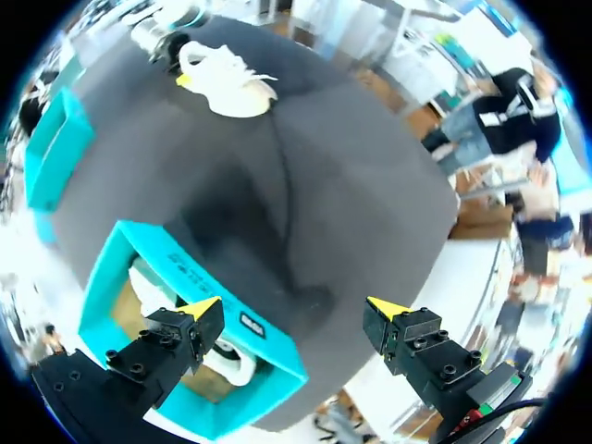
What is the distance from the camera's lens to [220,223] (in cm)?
36.0

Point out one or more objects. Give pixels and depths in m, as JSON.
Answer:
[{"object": "held shoe", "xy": [230, 83], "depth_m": 0.295}]

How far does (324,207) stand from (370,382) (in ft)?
3.21

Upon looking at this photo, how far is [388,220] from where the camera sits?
0.43 m

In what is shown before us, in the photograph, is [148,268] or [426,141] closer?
[148,268]

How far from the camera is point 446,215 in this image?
1.581ft

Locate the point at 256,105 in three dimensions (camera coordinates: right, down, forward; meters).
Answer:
(-0.075, -0.239, 0.331)

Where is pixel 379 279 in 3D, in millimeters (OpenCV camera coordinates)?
(201, 126, 420)

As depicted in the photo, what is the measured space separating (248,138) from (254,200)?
0.14m

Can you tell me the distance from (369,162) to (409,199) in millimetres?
148

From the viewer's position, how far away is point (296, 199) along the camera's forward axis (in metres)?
0.39

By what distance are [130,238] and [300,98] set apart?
1.503ft

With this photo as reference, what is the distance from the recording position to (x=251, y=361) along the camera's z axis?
0.26 metres

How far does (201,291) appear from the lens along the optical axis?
0.26 metres

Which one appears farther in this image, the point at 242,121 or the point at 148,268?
the point at 242,121

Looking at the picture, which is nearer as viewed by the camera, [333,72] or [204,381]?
[204,381]

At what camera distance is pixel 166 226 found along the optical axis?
336mm

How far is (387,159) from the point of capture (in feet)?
1.45
